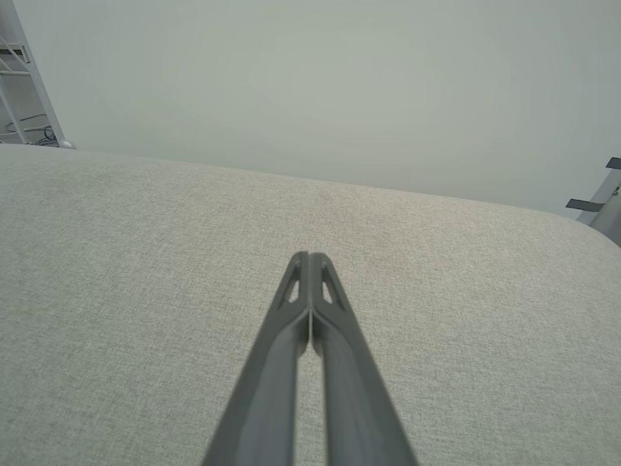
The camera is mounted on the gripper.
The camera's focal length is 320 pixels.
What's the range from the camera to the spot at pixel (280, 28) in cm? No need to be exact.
52 centimetres
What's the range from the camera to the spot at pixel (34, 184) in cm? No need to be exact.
37 centimetres
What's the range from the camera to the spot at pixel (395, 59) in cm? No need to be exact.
52 centimetres
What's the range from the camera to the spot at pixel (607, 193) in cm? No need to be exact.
61 centimetres
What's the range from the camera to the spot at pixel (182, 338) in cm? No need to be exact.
23 centimetres
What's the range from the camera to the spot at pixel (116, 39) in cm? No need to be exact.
58 centimetres
